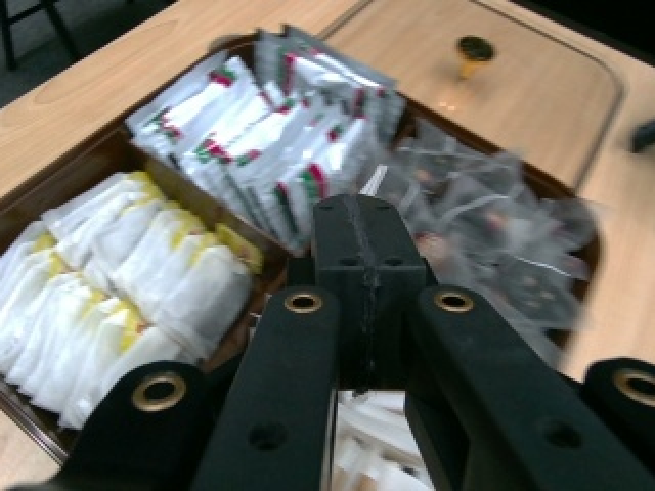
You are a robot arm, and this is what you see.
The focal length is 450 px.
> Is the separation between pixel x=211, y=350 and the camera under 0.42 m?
yes
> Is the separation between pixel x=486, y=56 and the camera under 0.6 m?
yes
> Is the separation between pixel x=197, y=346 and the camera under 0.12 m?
no
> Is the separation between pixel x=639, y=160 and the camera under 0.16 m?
no
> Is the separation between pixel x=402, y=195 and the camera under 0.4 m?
yes
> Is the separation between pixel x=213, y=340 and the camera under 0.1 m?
no
